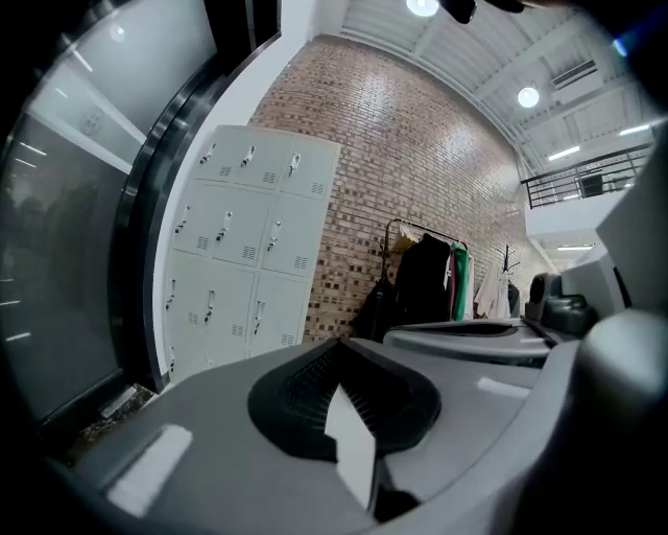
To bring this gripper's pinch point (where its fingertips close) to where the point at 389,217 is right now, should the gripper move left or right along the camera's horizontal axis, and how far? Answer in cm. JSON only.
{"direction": "right", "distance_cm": 50.9}

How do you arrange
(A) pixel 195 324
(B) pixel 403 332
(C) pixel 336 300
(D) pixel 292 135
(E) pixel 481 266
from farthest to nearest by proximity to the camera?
1. (E) pixel 481 266
2. (C) pixel 336 300
3. (D) pixel 292 135
4. (A) pixel 195 324
5. (B) pixel 403 332

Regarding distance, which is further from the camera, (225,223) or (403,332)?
(225,223)

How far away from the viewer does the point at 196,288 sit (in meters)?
0.712

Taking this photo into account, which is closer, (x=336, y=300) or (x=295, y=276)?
(x=295, y=276)

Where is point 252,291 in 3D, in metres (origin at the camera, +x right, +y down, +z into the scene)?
(-0.450, 0.139, 0.785)

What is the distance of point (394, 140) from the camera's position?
1449mm

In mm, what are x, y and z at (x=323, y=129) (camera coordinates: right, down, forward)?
(-123, -1356, 1275)

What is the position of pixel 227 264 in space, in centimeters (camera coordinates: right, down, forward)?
(-58.9, -0.2, 75.6)

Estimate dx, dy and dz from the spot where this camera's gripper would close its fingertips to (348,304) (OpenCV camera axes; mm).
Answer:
(101, 288, 1223)

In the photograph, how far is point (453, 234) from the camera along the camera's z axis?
5.303 ft

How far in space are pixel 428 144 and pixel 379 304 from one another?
6.912 feet

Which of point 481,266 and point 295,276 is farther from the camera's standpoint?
point 481,266

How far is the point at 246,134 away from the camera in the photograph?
762 mm

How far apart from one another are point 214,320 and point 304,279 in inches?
22.55

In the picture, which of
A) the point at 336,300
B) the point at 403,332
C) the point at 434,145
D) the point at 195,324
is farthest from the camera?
the point at 434,145

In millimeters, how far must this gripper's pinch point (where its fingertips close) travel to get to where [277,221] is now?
832

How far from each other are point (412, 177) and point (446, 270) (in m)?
1.098

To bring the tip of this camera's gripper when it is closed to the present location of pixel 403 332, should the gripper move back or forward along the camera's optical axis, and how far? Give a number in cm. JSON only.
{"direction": "back", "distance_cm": 2.2}

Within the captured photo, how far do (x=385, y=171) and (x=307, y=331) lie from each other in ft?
5.544

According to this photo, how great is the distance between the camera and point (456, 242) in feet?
4.524

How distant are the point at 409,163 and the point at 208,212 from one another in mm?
1923

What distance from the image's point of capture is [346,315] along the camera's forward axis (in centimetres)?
132.8

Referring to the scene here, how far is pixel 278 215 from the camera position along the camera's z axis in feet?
2.681

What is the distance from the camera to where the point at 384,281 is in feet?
3.741

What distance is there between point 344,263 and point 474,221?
1991 millimetres

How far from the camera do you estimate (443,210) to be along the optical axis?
158.3 cm
